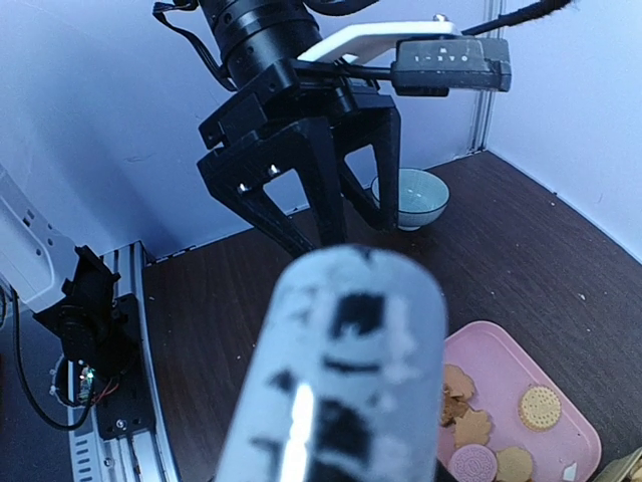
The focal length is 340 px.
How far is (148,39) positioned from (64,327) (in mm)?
349

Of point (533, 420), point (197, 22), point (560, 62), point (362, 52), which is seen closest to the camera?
point (362, 52)

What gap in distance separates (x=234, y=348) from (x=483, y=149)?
0.672 metres

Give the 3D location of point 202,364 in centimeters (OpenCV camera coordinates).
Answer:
(-13.8, 14.0, 34.7)

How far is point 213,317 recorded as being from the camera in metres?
0.394

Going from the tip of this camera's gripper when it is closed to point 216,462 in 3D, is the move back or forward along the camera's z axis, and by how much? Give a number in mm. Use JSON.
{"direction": "back", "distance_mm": 22}

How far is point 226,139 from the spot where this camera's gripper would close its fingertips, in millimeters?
128

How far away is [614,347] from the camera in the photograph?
30.6 centimetres

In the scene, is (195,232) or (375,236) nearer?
(375,236)

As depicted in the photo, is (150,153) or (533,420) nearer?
(533,420)

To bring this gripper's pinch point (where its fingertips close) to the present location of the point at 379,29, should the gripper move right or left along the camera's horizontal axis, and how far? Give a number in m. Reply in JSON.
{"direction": "right", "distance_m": 0.022}

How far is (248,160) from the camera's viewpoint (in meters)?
0.141

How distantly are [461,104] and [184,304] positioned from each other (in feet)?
2.061

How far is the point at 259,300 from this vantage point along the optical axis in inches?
16.18

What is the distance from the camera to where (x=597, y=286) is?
37.8 cm

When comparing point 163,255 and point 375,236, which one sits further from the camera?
point 163,255

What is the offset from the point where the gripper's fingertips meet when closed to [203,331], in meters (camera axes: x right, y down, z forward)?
(-0.148, 0.056, 0.287)

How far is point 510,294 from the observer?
0.388m

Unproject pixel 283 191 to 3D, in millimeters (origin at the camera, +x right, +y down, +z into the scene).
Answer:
(-71, -79, 561)

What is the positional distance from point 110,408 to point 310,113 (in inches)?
14.29

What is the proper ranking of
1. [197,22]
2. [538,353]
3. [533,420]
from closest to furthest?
[533,420]
[538,353]
[197,22]

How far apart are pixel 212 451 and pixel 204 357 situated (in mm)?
315

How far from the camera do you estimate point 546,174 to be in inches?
22.70

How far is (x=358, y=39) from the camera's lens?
0.137 meters

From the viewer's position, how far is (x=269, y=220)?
0.160 metres

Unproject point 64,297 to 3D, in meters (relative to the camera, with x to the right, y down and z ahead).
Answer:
(-0.224, 0.051, 0.230)

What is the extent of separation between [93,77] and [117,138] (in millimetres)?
94
